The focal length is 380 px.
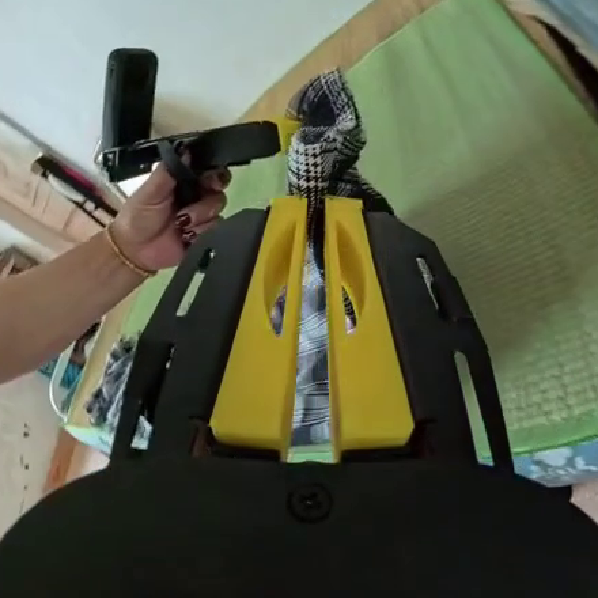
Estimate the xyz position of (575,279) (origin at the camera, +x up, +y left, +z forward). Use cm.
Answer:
(0.5, -21.0, 24.7)

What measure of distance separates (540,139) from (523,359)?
0.218 metres

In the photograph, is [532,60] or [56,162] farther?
[56,162]

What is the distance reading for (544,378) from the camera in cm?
24.3

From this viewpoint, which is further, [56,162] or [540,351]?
[56,162]

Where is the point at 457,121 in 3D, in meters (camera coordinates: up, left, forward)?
(0.210, -0.198, 0.408)

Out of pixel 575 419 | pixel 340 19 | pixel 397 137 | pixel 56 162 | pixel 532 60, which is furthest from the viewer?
pixel 56 162

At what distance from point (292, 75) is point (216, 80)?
250 millimetres

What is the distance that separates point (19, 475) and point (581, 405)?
3388 millimetres

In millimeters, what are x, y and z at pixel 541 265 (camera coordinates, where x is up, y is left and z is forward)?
(18, -197, 273)

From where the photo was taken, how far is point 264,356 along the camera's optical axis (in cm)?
7.7

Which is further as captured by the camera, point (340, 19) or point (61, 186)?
point (61, 186)

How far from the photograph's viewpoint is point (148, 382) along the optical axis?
0.239 ft

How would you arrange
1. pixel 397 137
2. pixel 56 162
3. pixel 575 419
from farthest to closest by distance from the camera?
1. pixel 56 162
2. pixel 397 137
3. pixel 575 419

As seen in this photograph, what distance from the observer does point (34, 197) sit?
68.37 inches

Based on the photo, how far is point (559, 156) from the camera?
0.286m

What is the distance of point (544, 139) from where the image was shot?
304mm

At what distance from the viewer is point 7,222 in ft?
6.219

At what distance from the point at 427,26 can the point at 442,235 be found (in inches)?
17.78

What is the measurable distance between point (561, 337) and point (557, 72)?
11.49 inches

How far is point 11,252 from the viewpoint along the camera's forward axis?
6.890 feet

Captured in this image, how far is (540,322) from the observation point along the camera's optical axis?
0.851 feet

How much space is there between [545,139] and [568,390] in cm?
23.8
